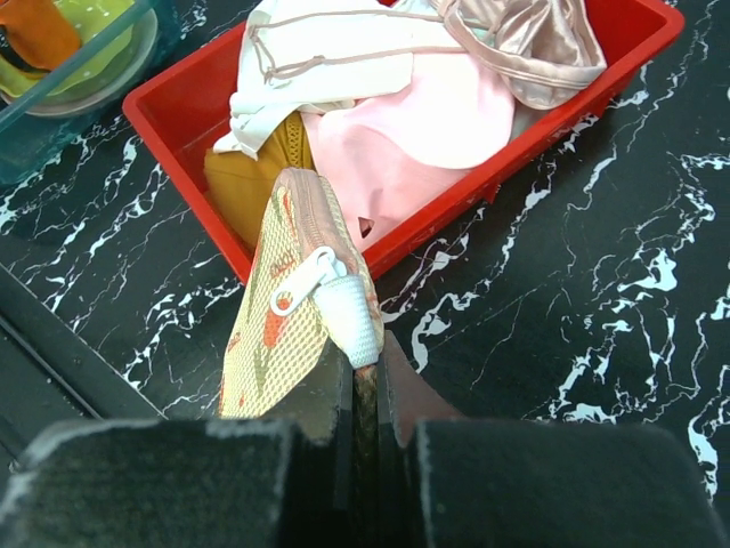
- Relative to the camera, is point (640, 311) farther off than point (181, 250)? Return a boolean.
- False
- how far away is point (181, 250) from point (600, 244)
- 0.396 m.
- i need the depth for point (681, 377)
- 0.350 m.
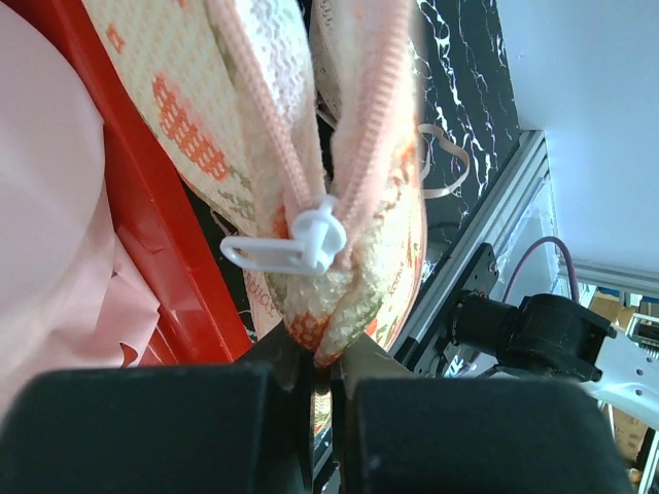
- Relative to the camera, is point (12, 217) farther off than point (126, 475)? Return a boolean.
- True
- how far away is point (12, 217) from point (126, 475)
- 0.126 m.
- i need the depth for point (581, 373)
- 0.369 m.
